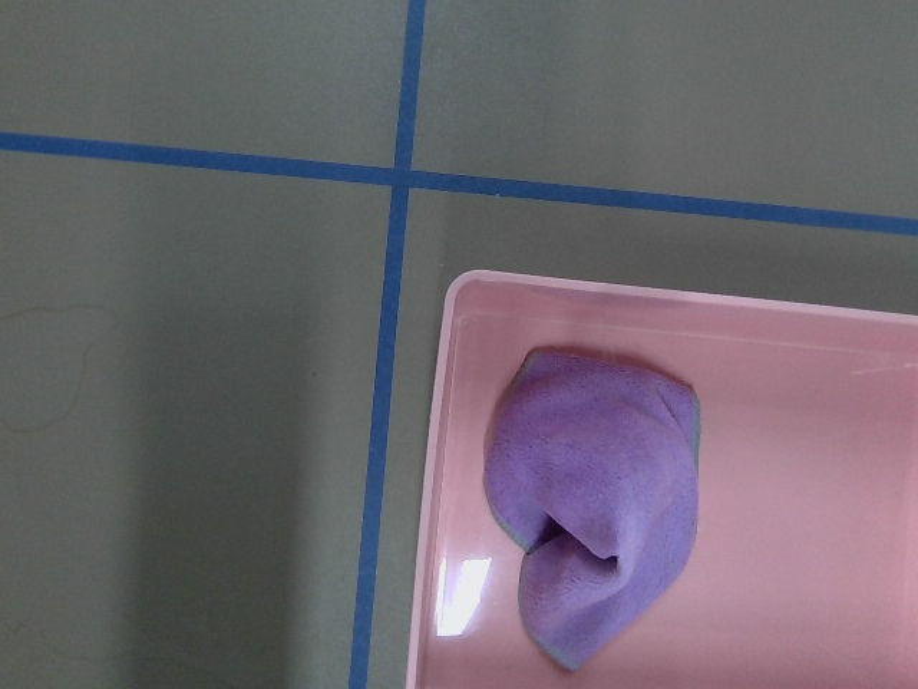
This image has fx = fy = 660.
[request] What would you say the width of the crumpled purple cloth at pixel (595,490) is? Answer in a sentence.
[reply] I'd say 4.5 in.
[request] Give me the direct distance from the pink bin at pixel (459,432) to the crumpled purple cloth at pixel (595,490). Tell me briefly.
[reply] Roughly 4.0 in.
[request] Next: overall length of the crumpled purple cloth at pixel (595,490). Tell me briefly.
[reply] Best guess, 6.8 in.
